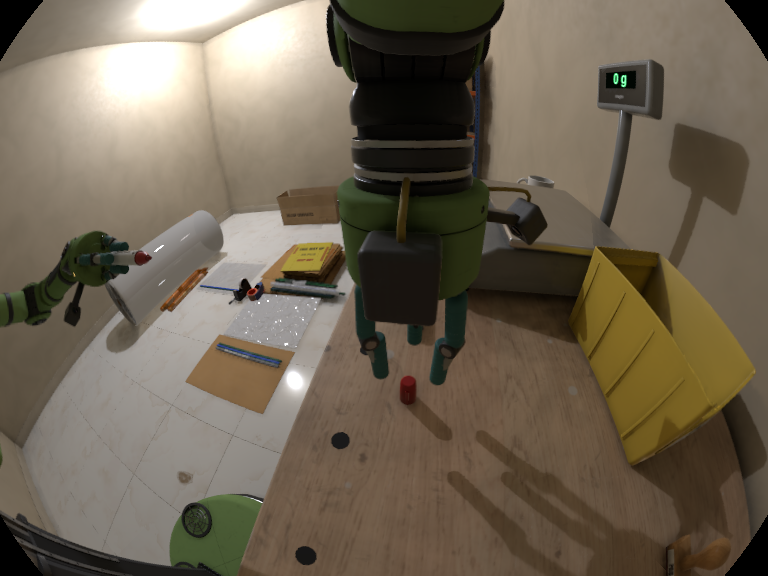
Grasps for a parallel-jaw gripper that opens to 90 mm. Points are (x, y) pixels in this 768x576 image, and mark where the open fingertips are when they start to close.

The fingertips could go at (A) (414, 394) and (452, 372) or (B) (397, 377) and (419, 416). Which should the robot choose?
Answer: B

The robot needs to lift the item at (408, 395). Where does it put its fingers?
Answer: [[389, 395], [426, 396]]

